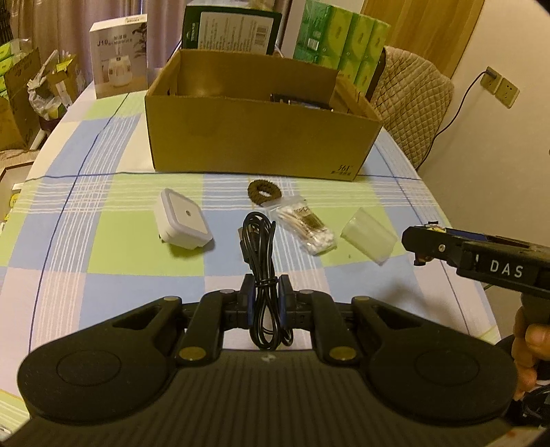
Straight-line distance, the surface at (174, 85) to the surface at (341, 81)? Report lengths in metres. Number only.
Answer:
0.325
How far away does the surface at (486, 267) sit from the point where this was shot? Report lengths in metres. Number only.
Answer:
0.107
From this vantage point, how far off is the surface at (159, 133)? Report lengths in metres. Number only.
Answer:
0.314
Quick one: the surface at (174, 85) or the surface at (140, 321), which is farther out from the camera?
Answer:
surface at (174, 85)
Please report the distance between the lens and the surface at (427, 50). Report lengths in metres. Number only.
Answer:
0.649
